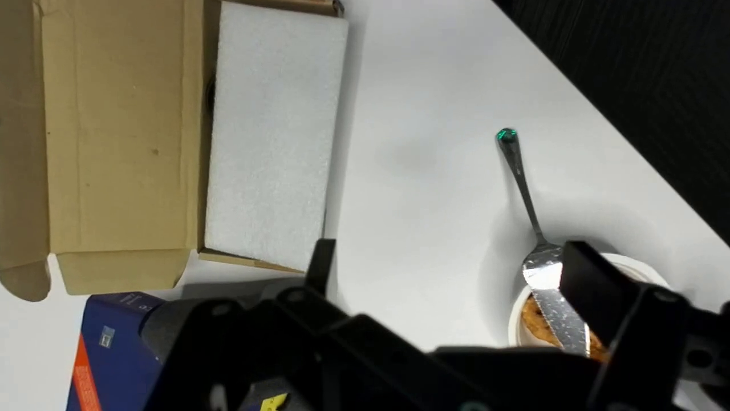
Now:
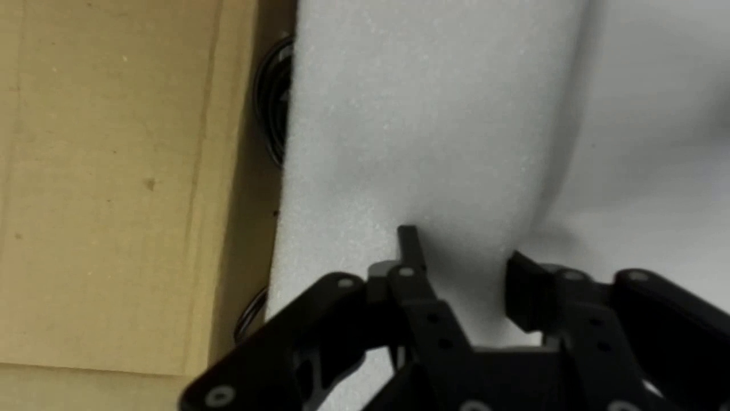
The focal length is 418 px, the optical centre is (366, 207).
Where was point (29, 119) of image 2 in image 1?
[85, 122]
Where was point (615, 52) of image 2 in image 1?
[378, 79]
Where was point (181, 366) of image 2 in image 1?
[183, 243]
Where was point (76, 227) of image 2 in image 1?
[118, 177]
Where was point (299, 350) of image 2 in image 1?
on the gripper
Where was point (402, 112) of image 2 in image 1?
[285, 115]
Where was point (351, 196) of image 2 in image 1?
[265, 152]
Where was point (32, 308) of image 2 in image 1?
[99, 221]
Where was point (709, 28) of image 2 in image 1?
[412, 70]
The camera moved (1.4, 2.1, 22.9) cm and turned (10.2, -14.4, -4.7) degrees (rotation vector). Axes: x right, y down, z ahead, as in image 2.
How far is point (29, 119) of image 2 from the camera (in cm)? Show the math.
In image 1: (85, 122)
Lens distortion: small
With the camera's turn undone = (85, 122) rotated by (-10.2, 14.4, 4.7) degrees = (226, 188)
Disparity in x = 226 - 29 = 197 px
Pixels from centre = 226 - 366 = -140 px
Depth = (focal length · move right - pixels from centre · move ahead) / disparity = (418 · 1.4 - (-140) · 22.9) / 197 = (585.2 - (-3206)) / 197 = 3791.2 / 197 = 19.2 cm
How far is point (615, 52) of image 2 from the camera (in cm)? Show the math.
In image 1: (378, 79)
Lens distortion: small
With the camera's turn undone = (378, 79) rotated by (-10.2, 14.4, 4.7) degrees = (491, 159)
Disparity in x = 491 - 615 = -124 px
Pixels from centre = 491 - 366 = 125 px
Depth = (focal length · move right - pixels from centre · move ahead) / disparity = (418 · 1.4 - 125 · 22.9) / (-124) = (585.2 - 2862.5) / (-124) = -2277.3 / (-124) = 18.4 cm
